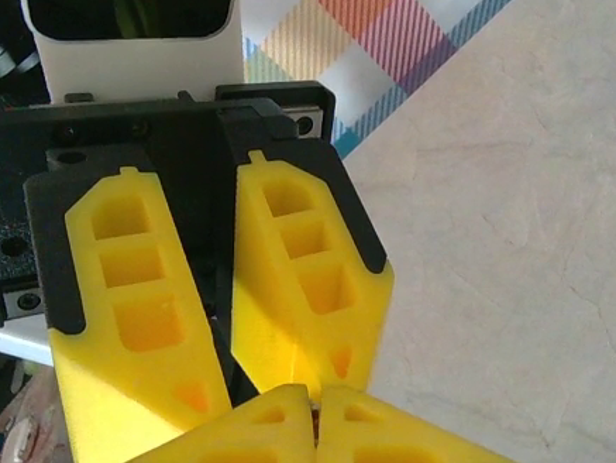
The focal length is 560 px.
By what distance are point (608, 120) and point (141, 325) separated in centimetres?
47.2

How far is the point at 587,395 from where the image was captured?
37.2cm

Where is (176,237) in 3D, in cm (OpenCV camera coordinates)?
(-2.6, 0.1, 10.9)

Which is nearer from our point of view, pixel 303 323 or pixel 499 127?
pixel 303 323

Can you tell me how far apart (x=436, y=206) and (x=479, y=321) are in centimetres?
13.9

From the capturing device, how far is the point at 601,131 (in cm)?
46.1

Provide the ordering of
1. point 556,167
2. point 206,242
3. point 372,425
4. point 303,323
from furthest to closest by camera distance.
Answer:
point 556,167 → point 206,242 → point 303,323 → point 372,425

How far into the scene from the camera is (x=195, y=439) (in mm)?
73

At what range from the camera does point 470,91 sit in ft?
1.98

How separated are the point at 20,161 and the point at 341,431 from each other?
0.10 meters

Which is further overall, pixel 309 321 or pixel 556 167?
pixel 556 167

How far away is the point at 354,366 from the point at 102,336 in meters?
0.04

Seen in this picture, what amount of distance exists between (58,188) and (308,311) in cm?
5.6

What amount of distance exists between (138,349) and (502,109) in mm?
526

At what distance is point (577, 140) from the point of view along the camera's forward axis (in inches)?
18.63

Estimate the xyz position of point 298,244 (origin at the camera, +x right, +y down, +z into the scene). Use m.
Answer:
(-0.002, 0.003, 0.120)

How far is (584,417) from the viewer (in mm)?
368

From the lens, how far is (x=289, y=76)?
2.294 feet

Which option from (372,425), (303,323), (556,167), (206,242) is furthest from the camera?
(556,167)

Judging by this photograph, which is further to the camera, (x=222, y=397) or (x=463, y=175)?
(x=463, y=175)

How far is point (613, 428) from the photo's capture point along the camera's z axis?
35.2 centimetres

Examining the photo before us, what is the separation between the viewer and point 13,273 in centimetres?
14.6

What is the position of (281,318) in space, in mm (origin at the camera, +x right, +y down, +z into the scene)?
(-5, 18, 113)
